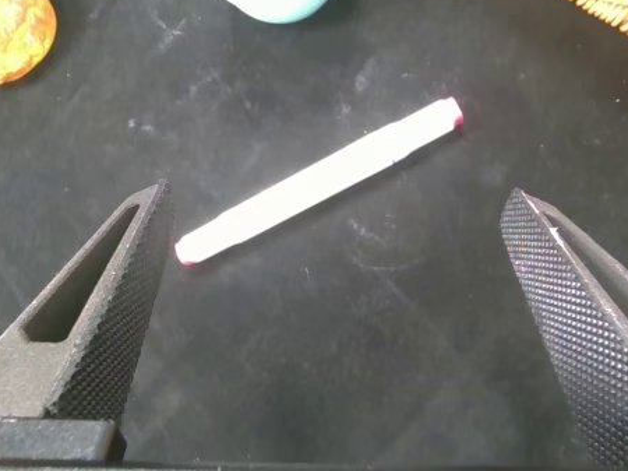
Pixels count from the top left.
How far does the camera sit from the marker?
21.5 centimeters
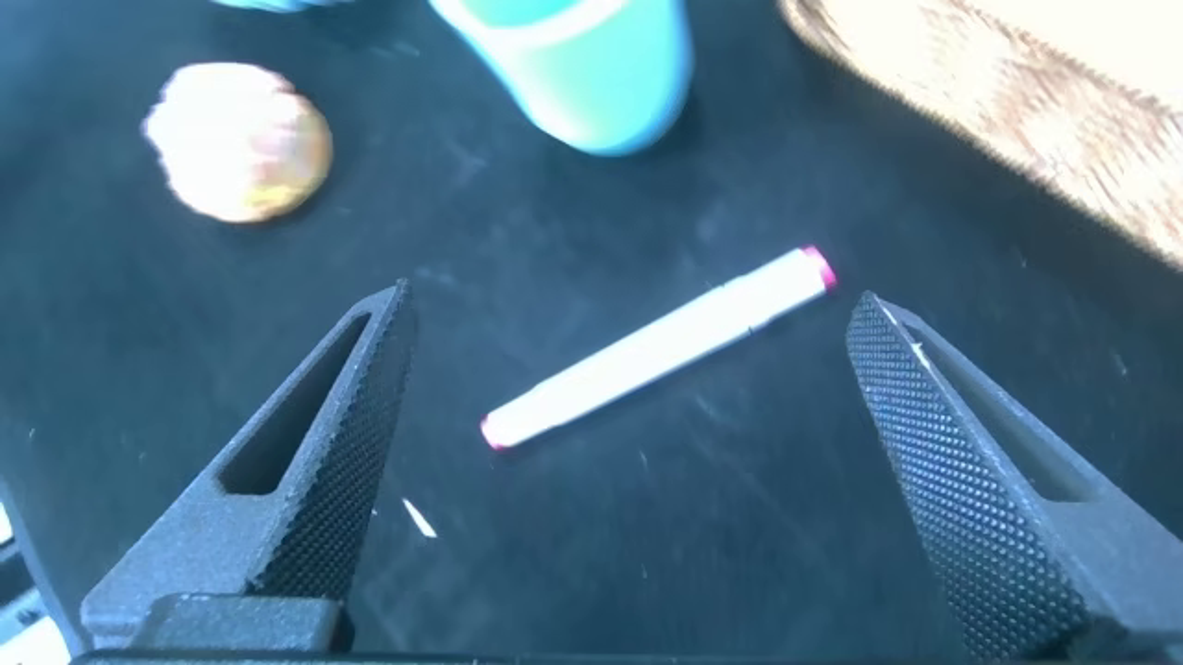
How far does the camera sit from the marker?
23.8 centimeters
